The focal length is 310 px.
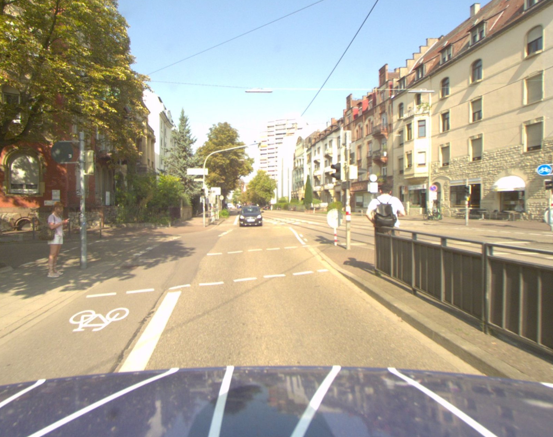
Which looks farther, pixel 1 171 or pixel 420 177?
pixel 420 177

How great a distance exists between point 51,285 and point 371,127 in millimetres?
49543

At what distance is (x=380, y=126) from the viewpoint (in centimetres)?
4660

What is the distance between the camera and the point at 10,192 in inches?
609

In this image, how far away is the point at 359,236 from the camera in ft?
52.8

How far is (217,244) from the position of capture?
13.0 meters

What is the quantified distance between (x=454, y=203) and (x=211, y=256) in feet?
99.1

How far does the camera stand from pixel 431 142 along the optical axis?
1425 inches

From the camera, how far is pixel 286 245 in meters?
12.8

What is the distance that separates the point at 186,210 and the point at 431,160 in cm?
2643

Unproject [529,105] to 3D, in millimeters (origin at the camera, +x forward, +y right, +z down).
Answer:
(25759, 18014, -8253)

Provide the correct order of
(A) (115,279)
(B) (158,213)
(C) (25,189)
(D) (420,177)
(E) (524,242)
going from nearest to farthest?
(A) (115,279) → (E) (524,242) → (C) (25,189) → (B) (158,213) → (D) (420,177)

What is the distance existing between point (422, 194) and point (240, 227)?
2968cm

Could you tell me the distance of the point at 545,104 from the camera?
24676 mm

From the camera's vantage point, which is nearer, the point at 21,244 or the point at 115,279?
the point at 115,279

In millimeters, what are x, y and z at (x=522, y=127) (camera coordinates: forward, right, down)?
(26348, 17912, -6789)

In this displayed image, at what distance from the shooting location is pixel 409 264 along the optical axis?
5130mm

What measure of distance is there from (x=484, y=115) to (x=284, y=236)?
23814 millimetres

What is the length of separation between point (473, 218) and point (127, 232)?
1133 inches

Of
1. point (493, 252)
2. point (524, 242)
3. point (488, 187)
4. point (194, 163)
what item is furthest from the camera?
point (194, 163)

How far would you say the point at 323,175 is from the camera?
71.1 m

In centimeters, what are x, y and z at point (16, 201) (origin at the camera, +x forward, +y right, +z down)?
(1546, -1449, -91)

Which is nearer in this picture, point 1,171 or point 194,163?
point 1,171
